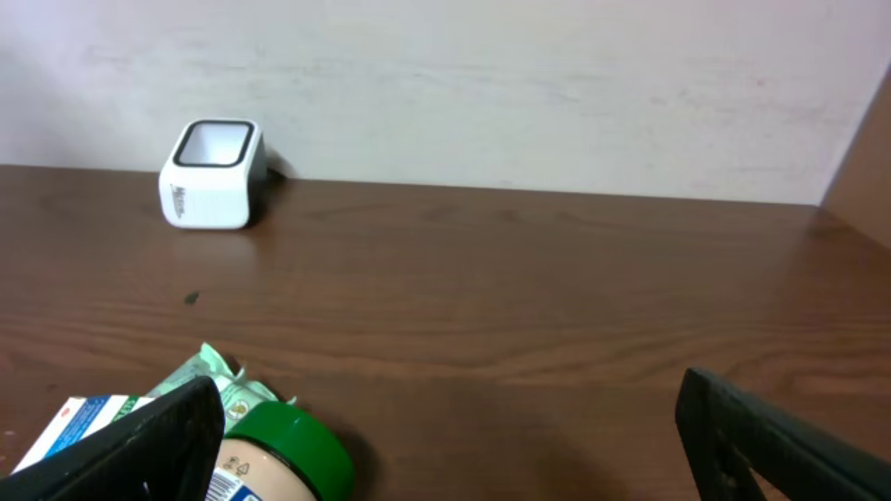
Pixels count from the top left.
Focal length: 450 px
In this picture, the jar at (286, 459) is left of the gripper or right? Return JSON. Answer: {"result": "left"}
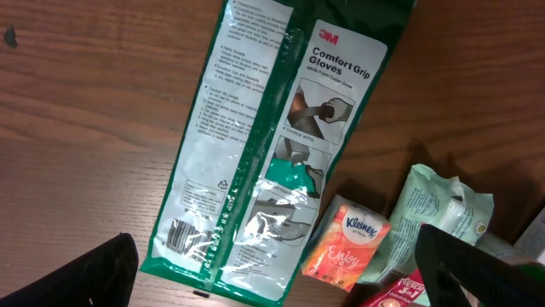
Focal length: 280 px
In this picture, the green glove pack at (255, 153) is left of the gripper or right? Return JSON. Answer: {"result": "left"}
